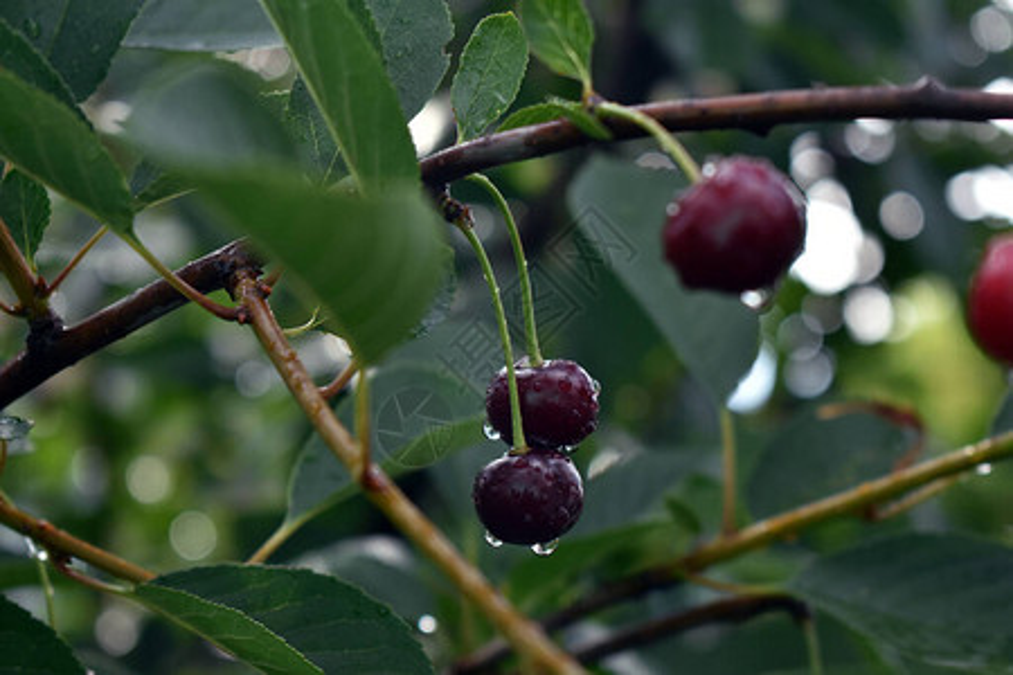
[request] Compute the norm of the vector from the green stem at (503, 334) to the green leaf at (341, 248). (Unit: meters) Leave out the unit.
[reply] 0.073
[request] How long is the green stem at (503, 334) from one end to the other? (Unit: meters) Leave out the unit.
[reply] 0.037
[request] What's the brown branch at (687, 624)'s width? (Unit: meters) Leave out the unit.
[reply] 0.004
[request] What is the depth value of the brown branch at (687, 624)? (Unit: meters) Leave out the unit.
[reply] 0.404
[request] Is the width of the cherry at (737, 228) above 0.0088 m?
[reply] yes
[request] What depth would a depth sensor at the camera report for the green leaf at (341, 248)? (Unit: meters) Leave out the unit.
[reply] 0.215
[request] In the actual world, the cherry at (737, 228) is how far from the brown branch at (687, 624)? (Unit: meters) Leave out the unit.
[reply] 0.173
